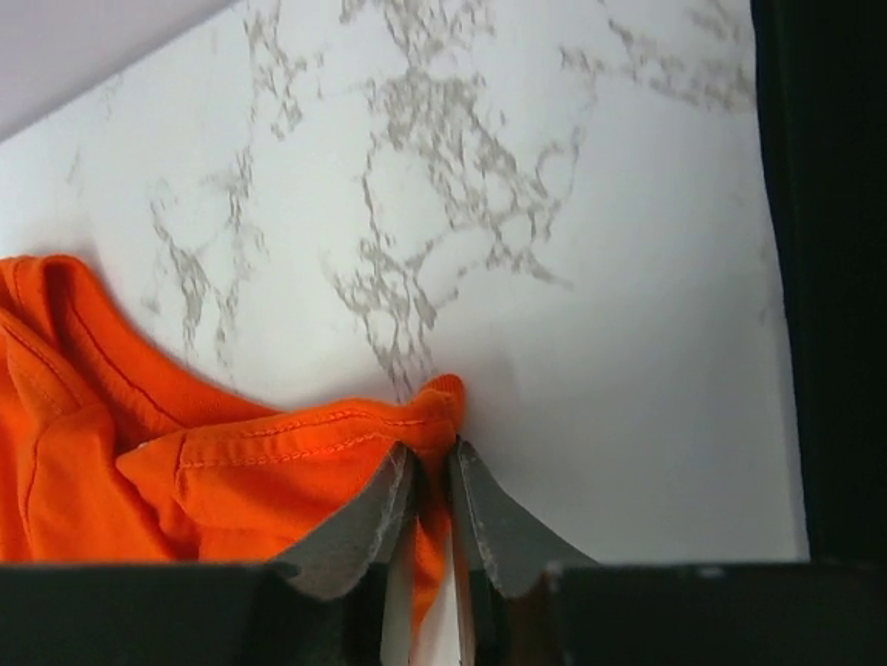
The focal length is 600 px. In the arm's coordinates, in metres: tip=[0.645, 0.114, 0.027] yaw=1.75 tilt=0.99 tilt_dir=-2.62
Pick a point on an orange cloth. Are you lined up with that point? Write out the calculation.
Orange cloth: pixel (116, 458)
Spot straight below the gripper: (433, 455)
Error right in the image ≈ -0.116 m
Error up in the image ≈ -0.005 m
Image right, in the arm's axes = (cos(yaw), sin(yaw)) = (cos(1.75), sin(1.75)) = (-0.178, 0.984)
Image up, in the arm's axes = (-sin(yaw), cos(yaw)) = (-0.984, -0.178)
Move = error right × image right + error up × image up = -0.116 × (-0.178, 0.984) + (-0.005) × (-0.984, -0.178) = (0.026, -0.113) m
Target = tip + move = (0.645, 0.114) + (0.026, -0.113) = (0.671, 0.001) m
Distance to move = √(0.026² + (-0.113)²) = 0.116 m
Lined up (within 0.02 m)? 0.116 ≥ 0.02, so no
